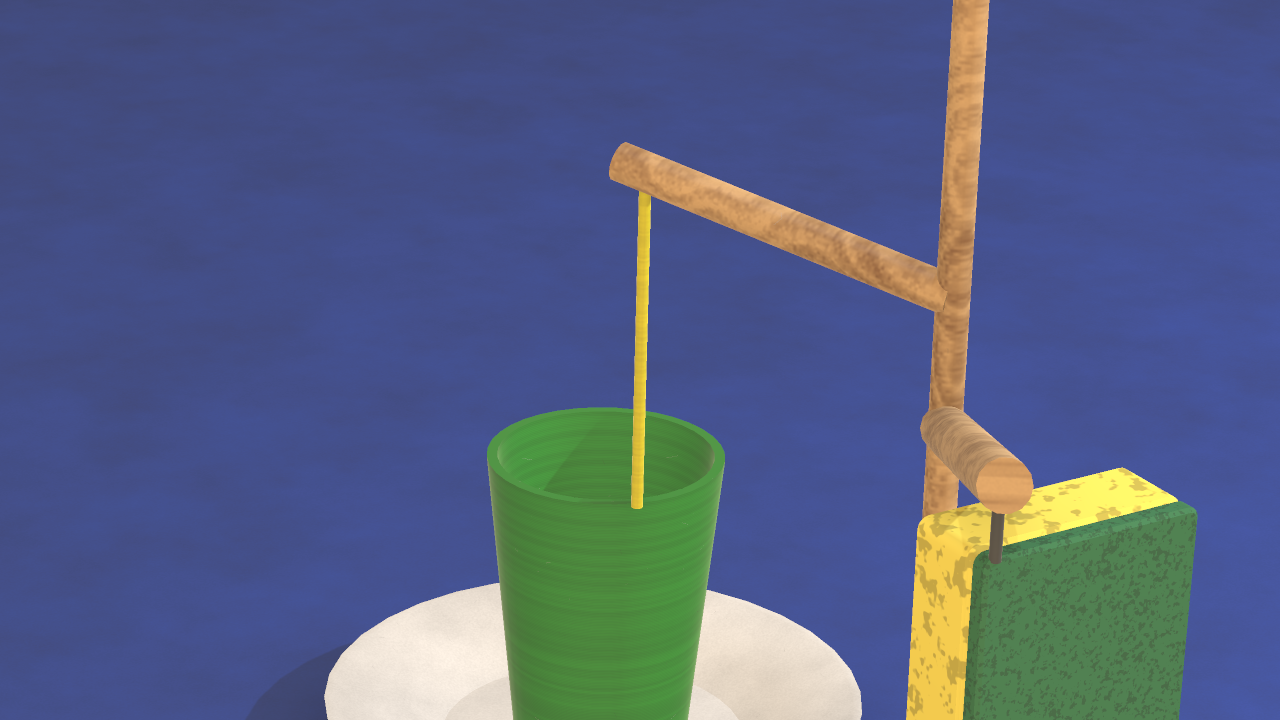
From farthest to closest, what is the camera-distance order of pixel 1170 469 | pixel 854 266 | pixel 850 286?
pixel 850 286
pixel 1170 469
pixel 854 266

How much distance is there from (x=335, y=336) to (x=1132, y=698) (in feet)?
2.62

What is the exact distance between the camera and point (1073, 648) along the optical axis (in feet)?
2.75

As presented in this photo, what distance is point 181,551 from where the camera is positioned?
1395 mm

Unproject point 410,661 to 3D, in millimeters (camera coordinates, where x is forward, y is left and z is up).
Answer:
(1285, 83, -109)

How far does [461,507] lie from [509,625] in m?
0.41

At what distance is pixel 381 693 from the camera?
126.1cm

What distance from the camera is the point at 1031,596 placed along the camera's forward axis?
2.708 feet

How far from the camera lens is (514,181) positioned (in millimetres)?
1802

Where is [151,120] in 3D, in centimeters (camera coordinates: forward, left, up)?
(187.6, 25.7, 12.6)

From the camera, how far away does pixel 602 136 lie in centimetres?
187.0

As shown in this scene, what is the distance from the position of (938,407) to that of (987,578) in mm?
115

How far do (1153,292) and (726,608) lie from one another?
435 millimetres

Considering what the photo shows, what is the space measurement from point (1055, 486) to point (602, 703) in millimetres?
210

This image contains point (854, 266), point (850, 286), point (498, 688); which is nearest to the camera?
point (854, 266)

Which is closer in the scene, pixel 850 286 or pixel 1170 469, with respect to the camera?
pixel 1170 469

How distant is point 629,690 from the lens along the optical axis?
1018mm

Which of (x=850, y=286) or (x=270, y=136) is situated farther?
(x=270, y=136)

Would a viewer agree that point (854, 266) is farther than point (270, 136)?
No

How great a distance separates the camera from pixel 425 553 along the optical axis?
1399 millimetres

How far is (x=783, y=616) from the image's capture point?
1.31 metres

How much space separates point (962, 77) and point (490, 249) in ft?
2.74

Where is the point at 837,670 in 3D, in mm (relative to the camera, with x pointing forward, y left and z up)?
(1273, -71, -111)
